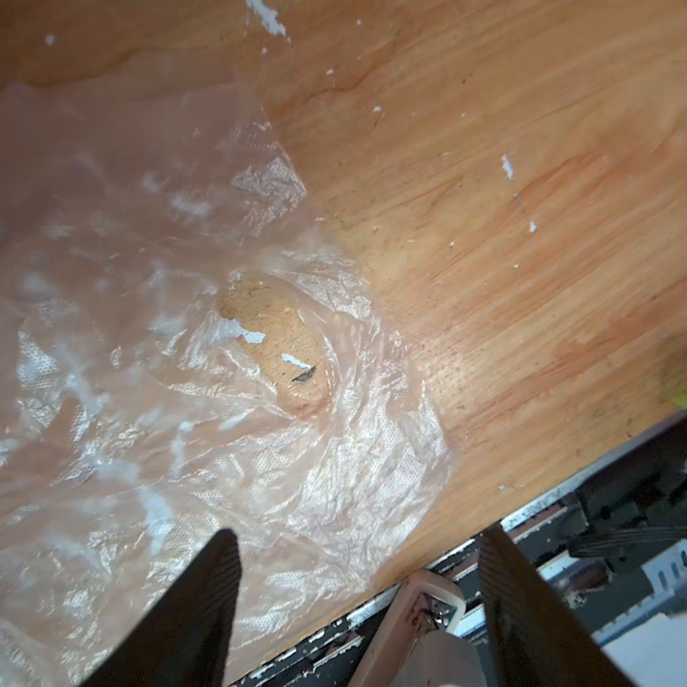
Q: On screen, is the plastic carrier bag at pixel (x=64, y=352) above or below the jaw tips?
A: above
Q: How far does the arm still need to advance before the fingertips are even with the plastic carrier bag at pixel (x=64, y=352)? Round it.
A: 10 centimetres
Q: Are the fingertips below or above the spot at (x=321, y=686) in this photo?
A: above
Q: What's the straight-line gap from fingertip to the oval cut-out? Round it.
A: 13 centimetres
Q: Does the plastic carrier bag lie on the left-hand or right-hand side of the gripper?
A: left
